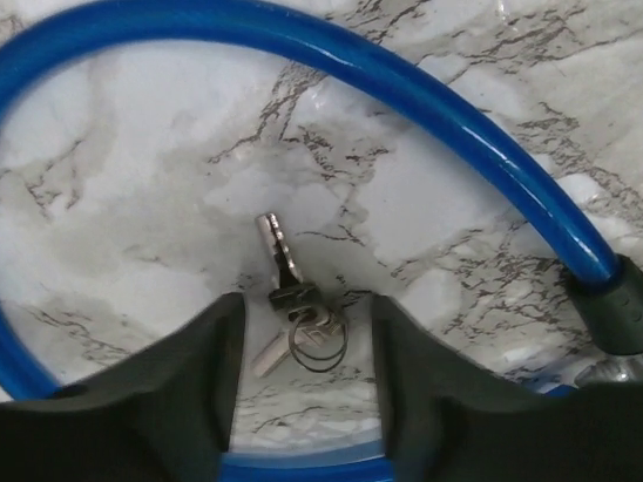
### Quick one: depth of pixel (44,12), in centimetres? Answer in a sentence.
Its depth is about 13.4 cm.

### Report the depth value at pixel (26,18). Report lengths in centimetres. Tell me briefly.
Around 13.5 cm.

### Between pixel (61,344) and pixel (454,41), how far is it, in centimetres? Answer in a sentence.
My estimate is 17.1 cm.

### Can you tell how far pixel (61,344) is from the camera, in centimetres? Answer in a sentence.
The camera is 17.3 cm from pixel (61,344).

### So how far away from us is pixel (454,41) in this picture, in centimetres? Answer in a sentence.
Pixel (454,41) sits about 12.7 cm away.

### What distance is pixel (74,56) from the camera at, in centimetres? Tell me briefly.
Around 13.4 cm.

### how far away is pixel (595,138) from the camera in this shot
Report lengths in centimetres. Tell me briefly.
Roughly 13.2 cm.

